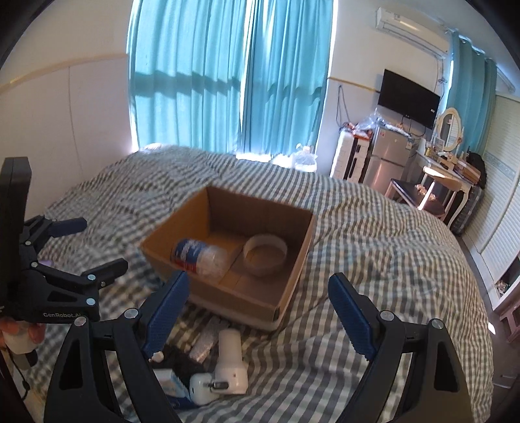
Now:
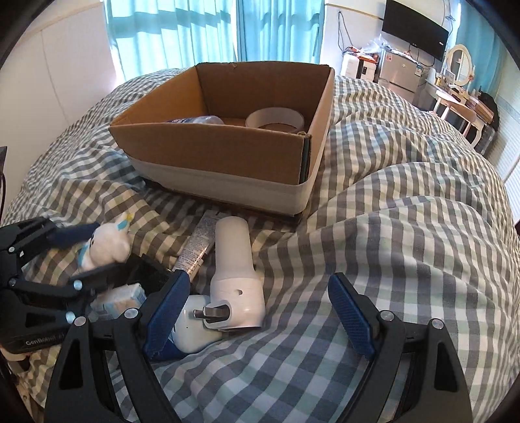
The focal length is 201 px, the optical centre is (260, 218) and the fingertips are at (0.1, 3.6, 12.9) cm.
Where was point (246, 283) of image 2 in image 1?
[238, 370]
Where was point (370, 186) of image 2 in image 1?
[327, 311]
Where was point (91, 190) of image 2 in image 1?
[125, 290]
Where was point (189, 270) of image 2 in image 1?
[201, 356]
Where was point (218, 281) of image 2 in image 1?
[221, 368]
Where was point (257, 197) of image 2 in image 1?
[247, 320]
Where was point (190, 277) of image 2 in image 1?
[201, 361]
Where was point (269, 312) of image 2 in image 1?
[250, 386]
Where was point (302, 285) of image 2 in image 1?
[271, 372]
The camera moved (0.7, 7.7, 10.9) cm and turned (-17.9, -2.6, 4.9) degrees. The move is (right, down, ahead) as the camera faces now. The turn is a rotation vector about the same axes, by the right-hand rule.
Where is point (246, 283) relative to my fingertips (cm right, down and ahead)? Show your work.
Match in image 1: (238, 370)
Lens distortion: too large to triangulate
Estimated depth ≈ 14.5 cm
Right of the camera ≈ -1.0 cm
Down from the camera ≈ 4.9 cm
Offset = (right, down, depth) − fingertips = (-1.0, 4.9, 14.5) − (0.1, 3.6, 12.9) = (-1.1, 1.3, 1.6) cm
Between the fingers? maybe
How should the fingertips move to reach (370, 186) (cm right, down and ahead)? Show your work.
Match in image 1: (327, 311)
Lens distortion: too large to triangulate
Estimated depth ≈ 19.0 cm
Right of the camera ≈ 11.9 cm
Down from the camera ≈ -3.4 cm
Offset = (right, down, depth) − fingertips = (11.9, -3.4, 19.0) − (0.1, 3.6, 12.9) = (11.8, -7.0, 6.1) cm
Between the fingers? no
